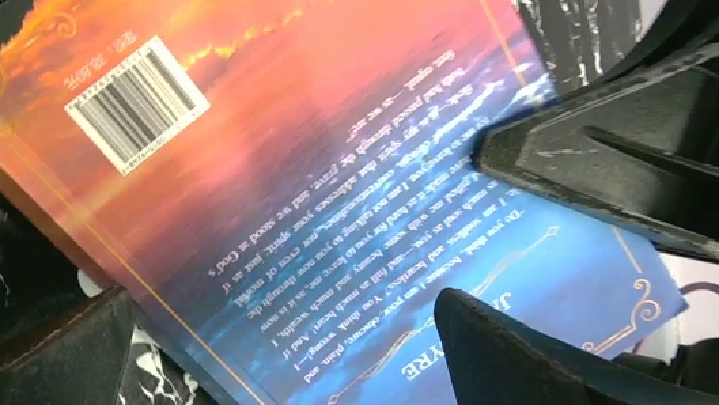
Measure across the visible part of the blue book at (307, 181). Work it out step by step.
Actual size ≈ 14.8 cm
Endpoints: (140, 305), (521, 23)
Size in the image = √((521 - 140)² + (305 - 23)²) = 474 px
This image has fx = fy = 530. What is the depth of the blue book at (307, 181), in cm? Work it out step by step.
Distance = focal length · actual size / size in the image = 530 · 14.8 / 474 = 16.5 cm
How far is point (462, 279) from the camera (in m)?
0.18
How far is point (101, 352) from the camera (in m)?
0.12
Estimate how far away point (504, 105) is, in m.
0.17
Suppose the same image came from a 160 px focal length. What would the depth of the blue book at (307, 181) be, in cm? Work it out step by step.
Distance = focal length · actual size / size in the image = 160 · 14.8 / 474 = 5.0 cm
